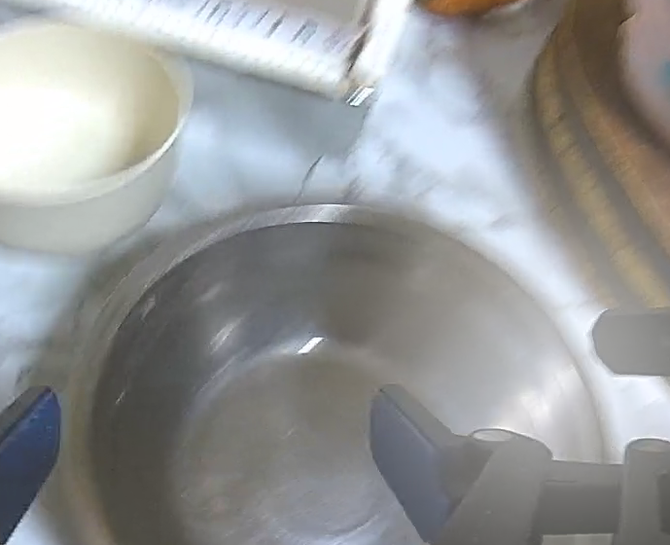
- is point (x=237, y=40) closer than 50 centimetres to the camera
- Yes
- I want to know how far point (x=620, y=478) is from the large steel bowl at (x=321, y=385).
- I'd say 19.7 centimetres.
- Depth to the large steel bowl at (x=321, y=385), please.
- Close to 28.4 centimetres.
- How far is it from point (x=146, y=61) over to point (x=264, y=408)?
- They're about 16.5 centimetres apart.
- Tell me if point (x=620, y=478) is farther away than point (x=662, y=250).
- No
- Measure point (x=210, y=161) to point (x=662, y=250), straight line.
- Around 22.3 centimetres, point to point.
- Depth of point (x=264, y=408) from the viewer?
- It's 27.5 centimetres away.
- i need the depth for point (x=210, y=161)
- Close to 35.7 centimetres.
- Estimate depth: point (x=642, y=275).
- I'd say 33.3 centimetres.
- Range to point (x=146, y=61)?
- Maybe 31.8 centimetres.
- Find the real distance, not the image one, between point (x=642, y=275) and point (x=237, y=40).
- The distance is about 22.3 centimetres.
